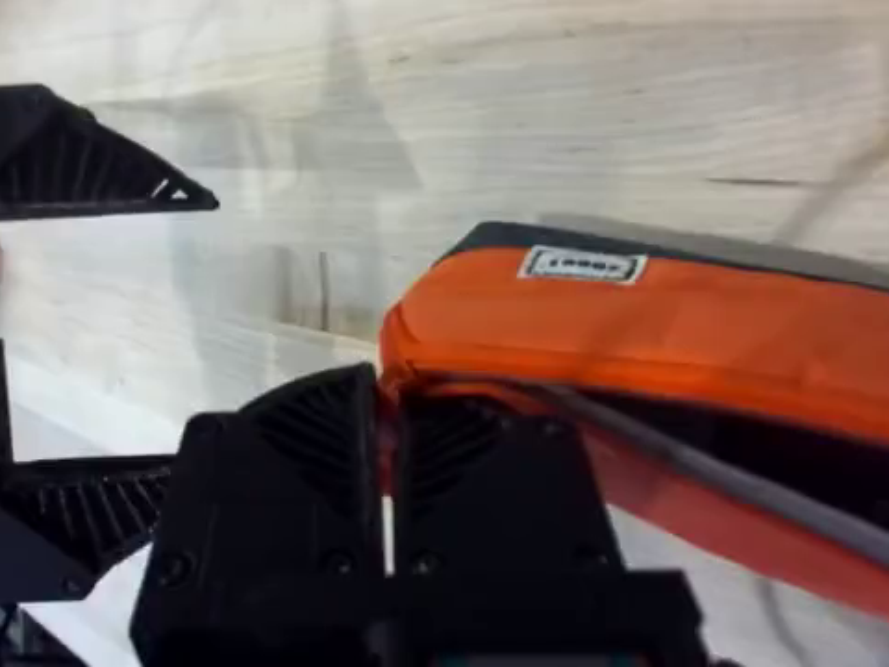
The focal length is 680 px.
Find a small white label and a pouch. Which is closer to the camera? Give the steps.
Small white label: pixel (584, 265), depth ≈ 22.3 cm
Pouch: pixel (702, 371), depth ≈ 18.5 cm
Comparison: 18.5 < 22.3
Answer: pouch
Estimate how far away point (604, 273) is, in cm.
21.9
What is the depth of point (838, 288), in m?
0.21
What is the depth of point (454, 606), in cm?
9.9
